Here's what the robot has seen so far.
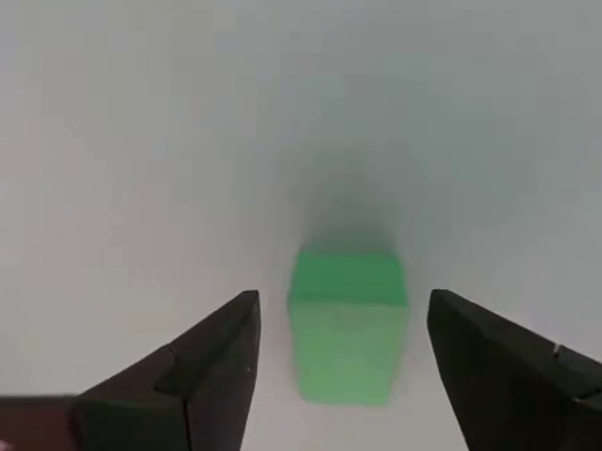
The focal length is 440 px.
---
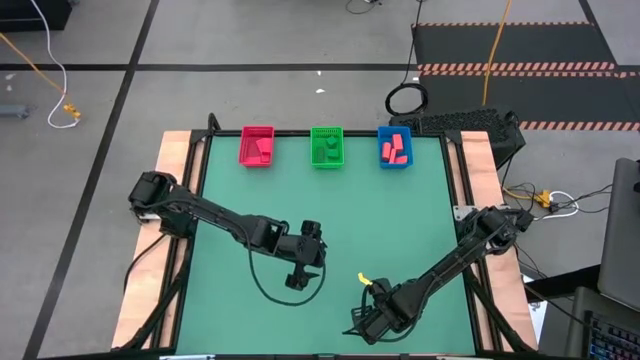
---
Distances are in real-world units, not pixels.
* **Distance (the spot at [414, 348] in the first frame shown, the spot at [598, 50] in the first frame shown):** 99 mm
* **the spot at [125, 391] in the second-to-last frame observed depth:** 59 mm
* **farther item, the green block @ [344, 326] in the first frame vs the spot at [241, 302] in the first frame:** the green block @ [344, 326] in the first frame
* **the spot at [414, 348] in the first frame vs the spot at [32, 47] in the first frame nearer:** the spot at [32, 47] in the first frame
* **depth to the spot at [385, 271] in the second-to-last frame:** 128 mm
